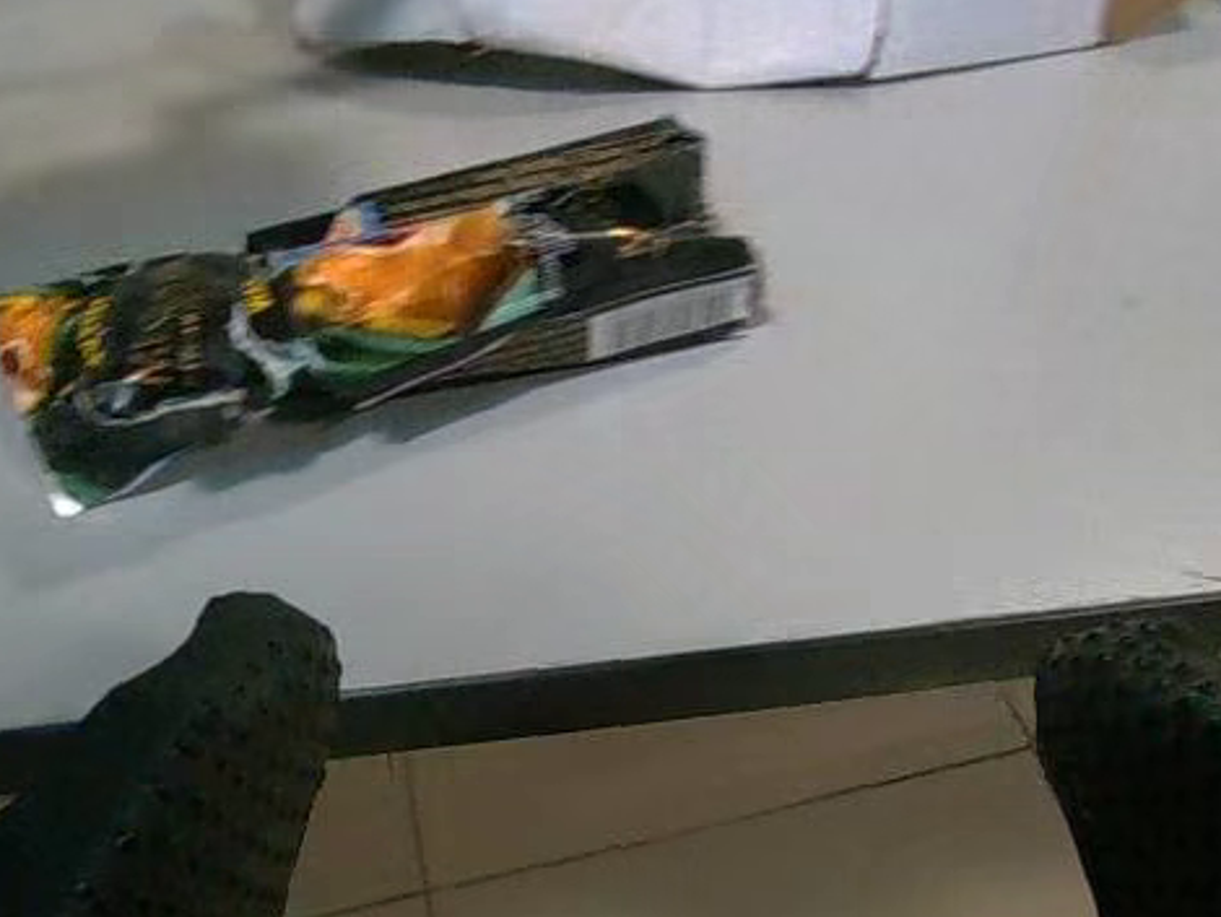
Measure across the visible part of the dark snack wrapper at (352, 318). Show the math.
Physical size ≈ 12.7 cm
Edge pixels: (17, 410), (714, 219)
Size in pixels = √((714 − 17)² + (410 − 219)²) = 723 px
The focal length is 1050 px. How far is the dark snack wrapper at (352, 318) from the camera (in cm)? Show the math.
Distance = focal length × physical size / size in pixels = 1050 × 12.7 / 723 = 18.4 cm
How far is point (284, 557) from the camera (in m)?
0.16
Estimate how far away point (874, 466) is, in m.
0.17
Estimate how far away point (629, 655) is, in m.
0.15
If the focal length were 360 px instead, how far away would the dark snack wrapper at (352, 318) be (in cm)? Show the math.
Distance = focal length × physical size / size in pixels = 360 × 12.7 / 723 = 6.3 cm
